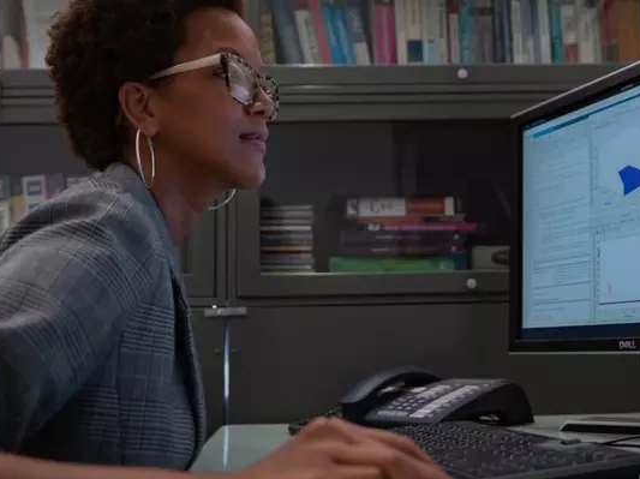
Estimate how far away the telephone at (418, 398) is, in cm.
127.9
